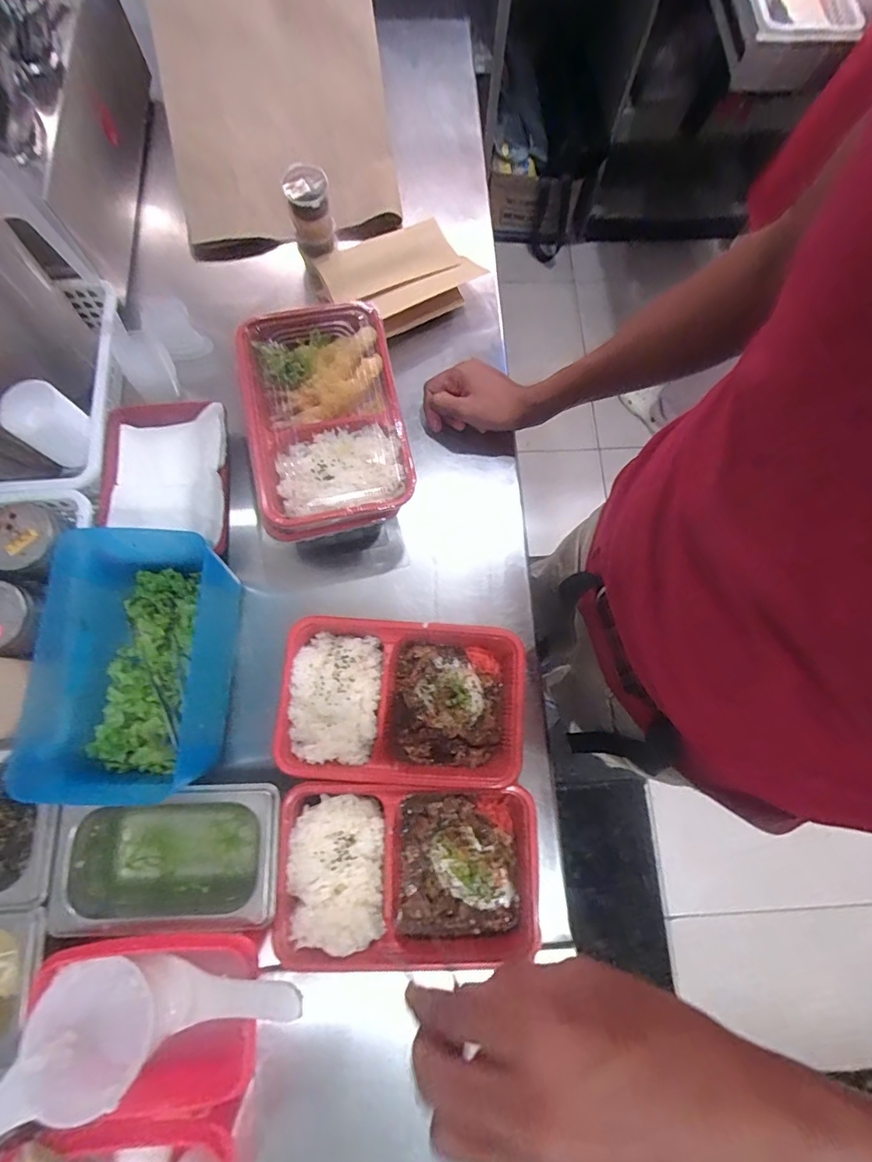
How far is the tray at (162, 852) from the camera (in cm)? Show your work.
Edge pixels: (52, 865), (277, 856)
Physical size ≈ 18.9 cm
Size in pixels = sqrt((277 - 52)^2 + (865 - 856)^2) = 225 px
Focal length ≈ 500 px
Distance = focal length * physical size / size in pixels = 500 * 18.9 / 225 = 42.0 cm
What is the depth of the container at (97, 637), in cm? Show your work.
Edge pixels: (123, 528), (123, 807)
Physical size ≈ 24.8 cm
Size in pixels = 807 - 528 = 279 px
Distance = focal length * physical size / size in pixels = 500 * 24.8 / 279 = 44.4 cm
